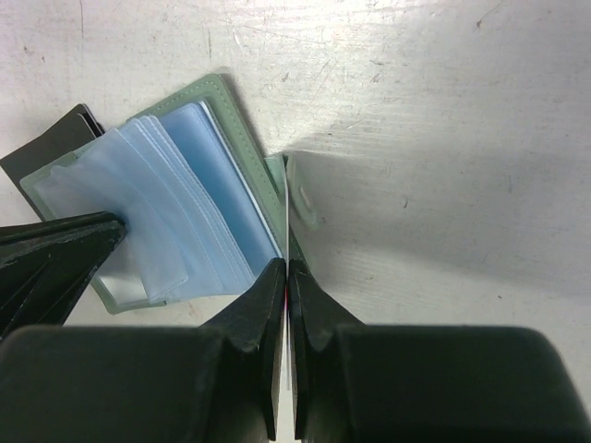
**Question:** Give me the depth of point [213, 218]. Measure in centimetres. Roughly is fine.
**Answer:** 18

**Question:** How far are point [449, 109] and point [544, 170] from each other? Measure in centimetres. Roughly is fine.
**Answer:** 4

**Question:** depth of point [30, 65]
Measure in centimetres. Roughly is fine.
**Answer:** 19

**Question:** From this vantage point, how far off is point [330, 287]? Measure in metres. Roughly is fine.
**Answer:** 0.19

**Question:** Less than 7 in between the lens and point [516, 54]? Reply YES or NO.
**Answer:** YES.

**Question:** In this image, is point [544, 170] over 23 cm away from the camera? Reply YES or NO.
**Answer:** NO.

